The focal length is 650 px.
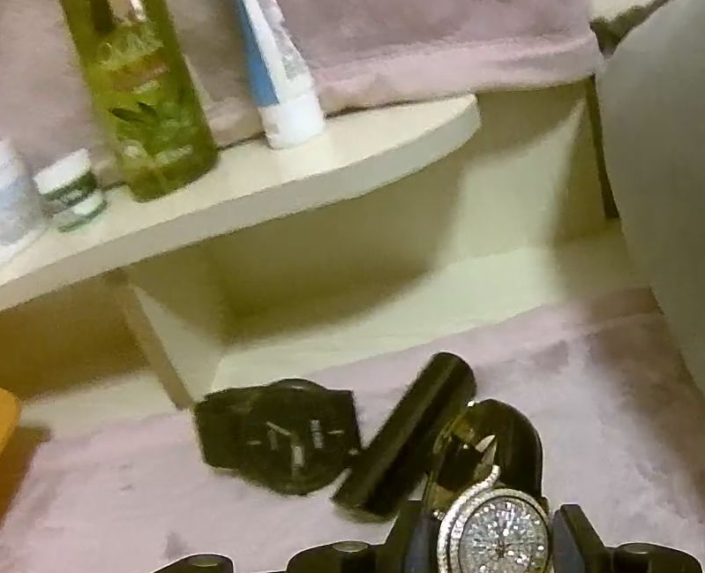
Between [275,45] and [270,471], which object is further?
[275,45]

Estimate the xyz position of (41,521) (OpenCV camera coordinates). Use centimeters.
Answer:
(-15.4, 10.4, 27.8)

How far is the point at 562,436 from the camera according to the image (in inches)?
8.64

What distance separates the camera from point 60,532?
0.873ft

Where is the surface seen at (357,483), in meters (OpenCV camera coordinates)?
(0.001, 0.065, 0.216)

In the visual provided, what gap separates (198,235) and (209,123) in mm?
78

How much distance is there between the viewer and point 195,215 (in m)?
0.263

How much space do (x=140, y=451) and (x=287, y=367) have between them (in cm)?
8.4

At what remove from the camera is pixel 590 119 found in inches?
12.33

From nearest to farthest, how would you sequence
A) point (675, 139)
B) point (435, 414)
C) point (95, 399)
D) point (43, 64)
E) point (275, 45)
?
point (675, 139), point (435, 414), point (275, 45), point (43, 64), point (95, 399)

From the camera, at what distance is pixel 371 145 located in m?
0.257

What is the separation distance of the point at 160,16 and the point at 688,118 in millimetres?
219

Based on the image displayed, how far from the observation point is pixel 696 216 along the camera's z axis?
0.184 meters

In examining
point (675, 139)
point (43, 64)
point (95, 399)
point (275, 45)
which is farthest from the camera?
point (95, 399)

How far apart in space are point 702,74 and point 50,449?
1.133ft

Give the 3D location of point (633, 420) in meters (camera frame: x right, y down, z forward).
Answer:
(0.098, 0.046, 0.213)

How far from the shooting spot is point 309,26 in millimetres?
293

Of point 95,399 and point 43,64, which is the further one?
point 95,399

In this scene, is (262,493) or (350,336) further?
(350,336)

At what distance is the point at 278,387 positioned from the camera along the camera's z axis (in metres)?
0.243

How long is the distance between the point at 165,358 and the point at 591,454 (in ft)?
0.647

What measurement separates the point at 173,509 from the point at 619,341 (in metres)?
0.196

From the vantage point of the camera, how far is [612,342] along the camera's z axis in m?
0.252
